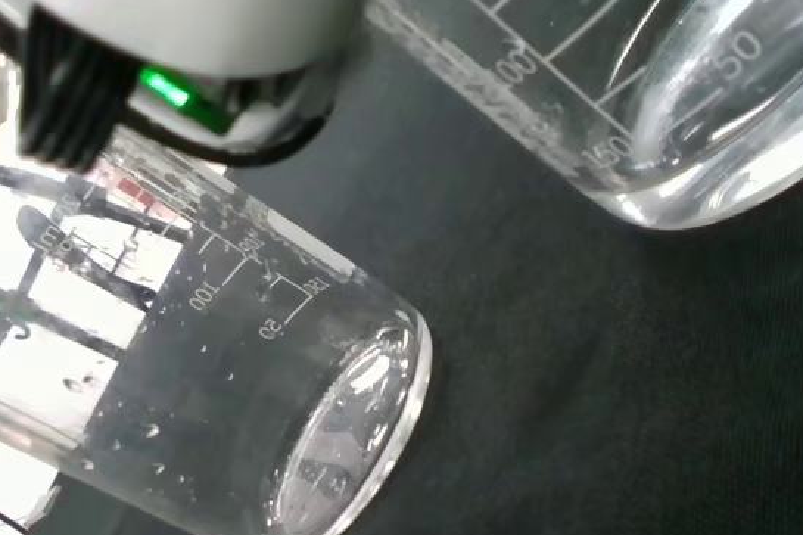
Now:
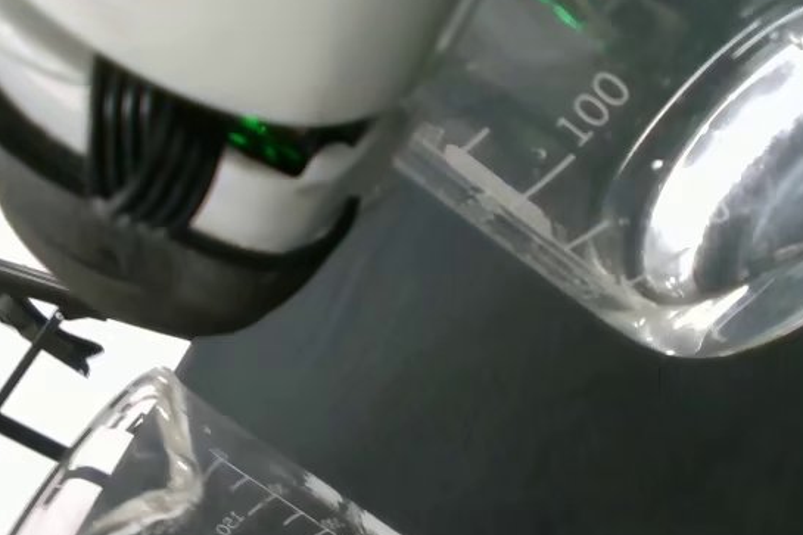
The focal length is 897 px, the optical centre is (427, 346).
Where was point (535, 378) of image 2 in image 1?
hidden
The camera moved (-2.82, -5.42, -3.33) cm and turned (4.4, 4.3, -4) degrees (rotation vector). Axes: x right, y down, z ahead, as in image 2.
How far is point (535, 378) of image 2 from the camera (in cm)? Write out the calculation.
Same point in image 1: hidden, so can't triangulate
Depth by eye ≈ 26.9 cm
